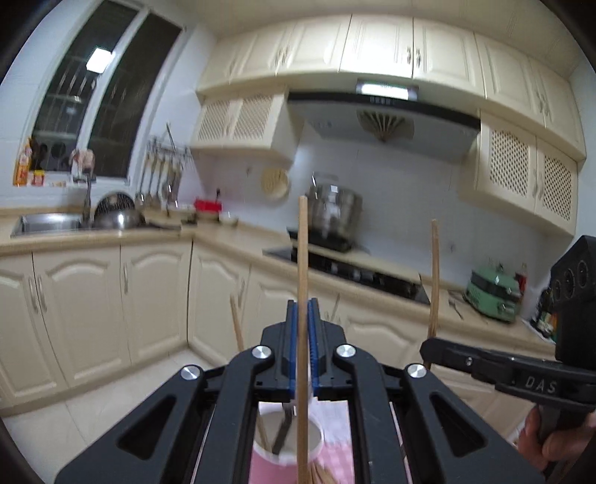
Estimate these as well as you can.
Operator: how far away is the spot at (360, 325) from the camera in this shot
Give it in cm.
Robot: 81.6 centimetres.
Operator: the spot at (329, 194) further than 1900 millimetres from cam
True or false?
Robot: False.
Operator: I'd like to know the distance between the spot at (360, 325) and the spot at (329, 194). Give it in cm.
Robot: 60.4 centimetres.
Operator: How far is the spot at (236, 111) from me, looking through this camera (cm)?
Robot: 129.7 centimetres.
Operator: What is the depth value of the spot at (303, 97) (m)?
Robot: 0.905 metres.
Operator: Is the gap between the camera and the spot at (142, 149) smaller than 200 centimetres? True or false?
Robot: True.
